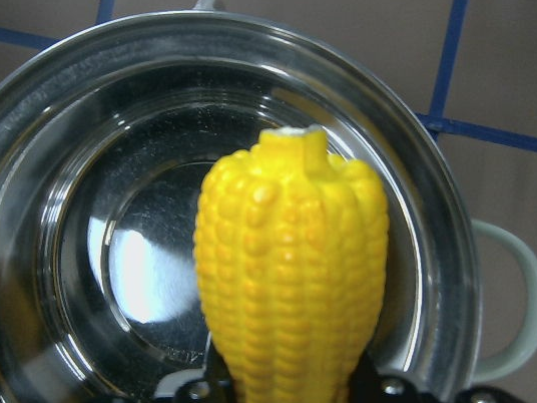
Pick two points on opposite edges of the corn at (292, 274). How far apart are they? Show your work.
True span ~ 5.3 cm
Endpoints: (197, 274), (384, 274)
Span in pixels = 384 - 197 = 187 px
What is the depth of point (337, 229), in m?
0.121
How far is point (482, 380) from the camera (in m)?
0.212
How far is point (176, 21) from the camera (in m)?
0.208
